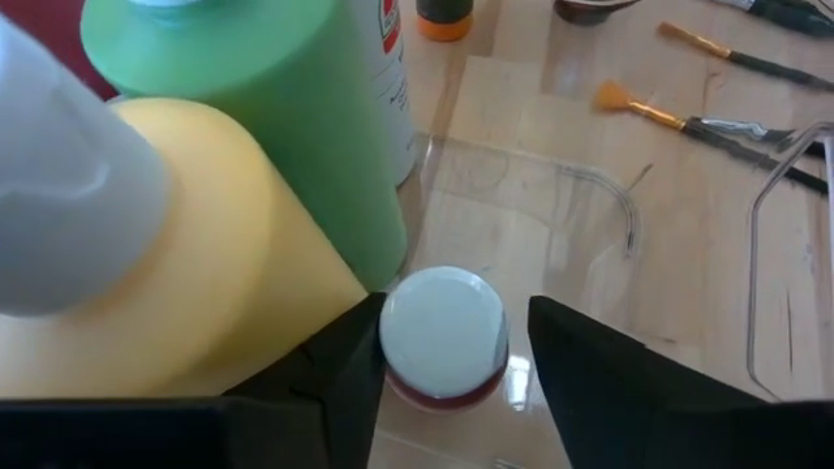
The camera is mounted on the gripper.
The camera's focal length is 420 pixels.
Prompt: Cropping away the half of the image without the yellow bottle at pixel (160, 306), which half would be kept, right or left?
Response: left

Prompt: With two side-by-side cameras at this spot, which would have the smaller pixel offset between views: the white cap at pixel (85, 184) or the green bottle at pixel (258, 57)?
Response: the green bottle

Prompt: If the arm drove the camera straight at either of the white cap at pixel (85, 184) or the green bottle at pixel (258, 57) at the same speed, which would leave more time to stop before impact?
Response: the green bottle

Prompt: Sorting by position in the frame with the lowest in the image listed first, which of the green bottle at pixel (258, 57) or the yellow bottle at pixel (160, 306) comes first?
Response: the yellow bottle

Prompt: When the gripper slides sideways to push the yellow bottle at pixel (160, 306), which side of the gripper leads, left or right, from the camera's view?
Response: left

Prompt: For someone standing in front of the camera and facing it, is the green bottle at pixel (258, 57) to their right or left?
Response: right

